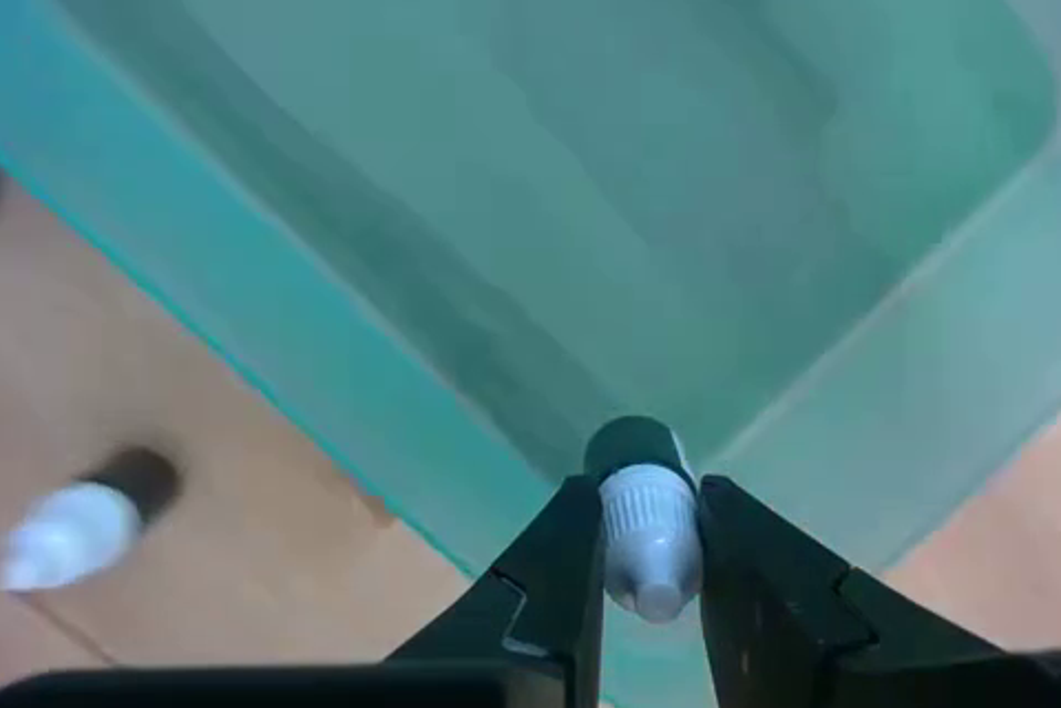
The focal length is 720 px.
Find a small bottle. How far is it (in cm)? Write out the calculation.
Location: (78, 529)
Edges: (64, 489), (110, 565)
Size in pixels = sqrt((110 - 64)**2 + (565 - 489)**2) = 89 px
True size ~ 2.0 cm
Depth = focal length * true size / size in pixels = 720 * 2.0 / 89 = 16.2 cm
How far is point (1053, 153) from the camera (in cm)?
18.2
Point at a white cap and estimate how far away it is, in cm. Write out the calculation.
Location: (648, 496)
Edges: (646, 464), (657, 623)
Size in pixels = sqrt((657 - 646)**2 + (623 - 464)**2) = 159 px
True size ~ 2.2 cm
Depth = focal length * true size / size in pixels = 720 * 2.2 / 159 = 10.0 cm
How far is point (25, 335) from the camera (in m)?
0.161
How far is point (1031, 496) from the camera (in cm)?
20.6
